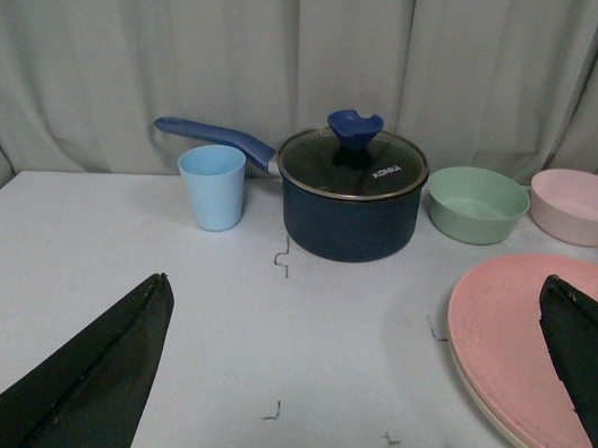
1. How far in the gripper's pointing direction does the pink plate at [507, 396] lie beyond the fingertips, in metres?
0.140 m more.
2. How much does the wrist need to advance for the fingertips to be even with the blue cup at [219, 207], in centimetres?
Approx. 35.8 cm.
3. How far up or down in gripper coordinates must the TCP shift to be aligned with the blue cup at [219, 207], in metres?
The up/down offset of the blue cup at [219, 207] from the tool axis, in the gripper's frame, is 0.215 m down.
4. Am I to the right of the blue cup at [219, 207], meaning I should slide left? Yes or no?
yes
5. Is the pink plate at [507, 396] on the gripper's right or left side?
Right for the pink plate at [507, 396].
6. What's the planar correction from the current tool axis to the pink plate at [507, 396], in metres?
Move the gripper 0.148 m to the right and 0.248 m down.
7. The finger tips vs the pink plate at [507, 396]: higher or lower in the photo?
The finger tips are higher in the photo.
